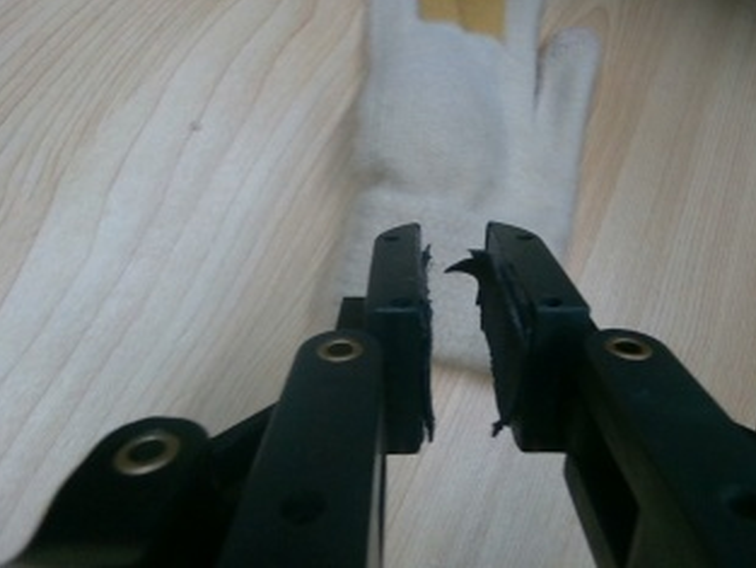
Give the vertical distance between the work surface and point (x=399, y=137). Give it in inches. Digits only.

0.7

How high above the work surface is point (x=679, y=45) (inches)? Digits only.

0.0

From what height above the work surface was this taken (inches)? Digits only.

6.6

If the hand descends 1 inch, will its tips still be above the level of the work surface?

yes

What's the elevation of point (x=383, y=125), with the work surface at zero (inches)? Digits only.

0.8

